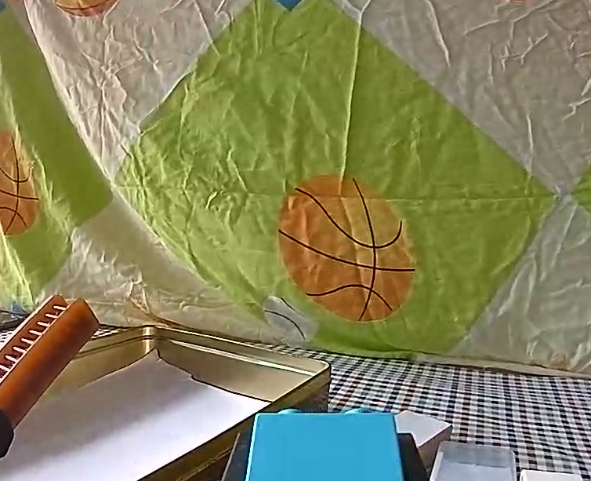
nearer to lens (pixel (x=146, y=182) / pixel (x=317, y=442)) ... pixel (x=317, y=442)
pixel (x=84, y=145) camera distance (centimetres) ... 63.0
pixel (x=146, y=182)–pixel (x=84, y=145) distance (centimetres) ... 13.2
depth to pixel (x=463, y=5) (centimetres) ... 49.3
